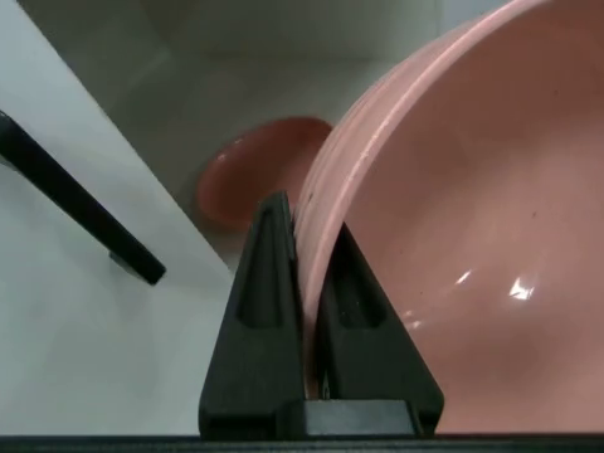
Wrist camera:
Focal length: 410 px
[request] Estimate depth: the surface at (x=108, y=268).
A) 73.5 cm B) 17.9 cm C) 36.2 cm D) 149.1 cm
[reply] B
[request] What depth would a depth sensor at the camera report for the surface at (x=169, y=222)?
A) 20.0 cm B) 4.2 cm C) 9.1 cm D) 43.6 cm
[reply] A
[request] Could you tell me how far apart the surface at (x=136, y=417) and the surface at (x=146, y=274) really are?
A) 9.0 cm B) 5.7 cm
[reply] A
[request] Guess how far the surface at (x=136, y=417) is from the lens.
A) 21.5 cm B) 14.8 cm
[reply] A
